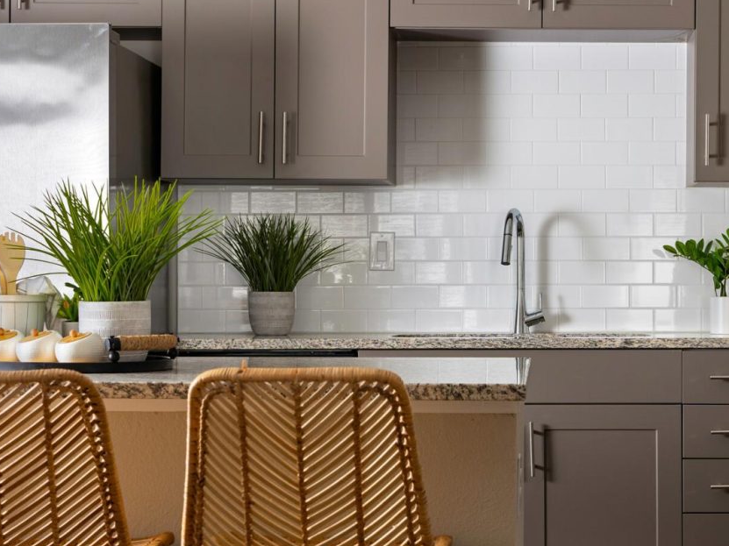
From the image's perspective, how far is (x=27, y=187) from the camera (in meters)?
3.62

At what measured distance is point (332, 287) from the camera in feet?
13.6

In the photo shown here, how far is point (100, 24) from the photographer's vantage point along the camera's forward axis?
3.68m

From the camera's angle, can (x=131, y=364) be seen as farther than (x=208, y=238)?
No

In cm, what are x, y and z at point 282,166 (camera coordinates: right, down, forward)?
(-26, -35, 384)

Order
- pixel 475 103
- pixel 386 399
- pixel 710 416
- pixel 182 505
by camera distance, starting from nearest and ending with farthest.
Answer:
pixel 386 399, pixel 182 505, pixel 710 416, pixel 475 103

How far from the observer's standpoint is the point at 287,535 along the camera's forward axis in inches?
70.2

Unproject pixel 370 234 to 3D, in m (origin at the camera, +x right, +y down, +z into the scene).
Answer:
(0.03, -0.14, 4.15)

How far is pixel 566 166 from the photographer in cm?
406

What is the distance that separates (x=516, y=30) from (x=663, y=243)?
3.01ft

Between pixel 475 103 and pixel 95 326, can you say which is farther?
pixel 475 103

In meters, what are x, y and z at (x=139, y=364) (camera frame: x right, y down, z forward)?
(-0.43, 0.17, 2.28)

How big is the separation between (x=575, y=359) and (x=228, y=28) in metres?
1.55

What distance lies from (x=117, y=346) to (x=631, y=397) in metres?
1.74

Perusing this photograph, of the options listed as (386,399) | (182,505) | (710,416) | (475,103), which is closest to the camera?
(386,399)

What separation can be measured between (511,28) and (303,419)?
2.33 metres

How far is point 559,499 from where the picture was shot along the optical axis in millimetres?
3468

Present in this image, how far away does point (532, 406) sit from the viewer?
137 inches

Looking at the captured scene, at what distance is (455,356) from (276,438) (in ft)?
5.91

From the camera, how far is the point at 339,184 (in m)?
4.01

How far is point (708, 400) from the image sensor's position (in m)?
3.42

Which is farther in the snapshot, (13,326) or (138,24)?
(138,24)

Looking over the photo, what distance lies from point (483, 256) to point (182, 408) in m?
2.10
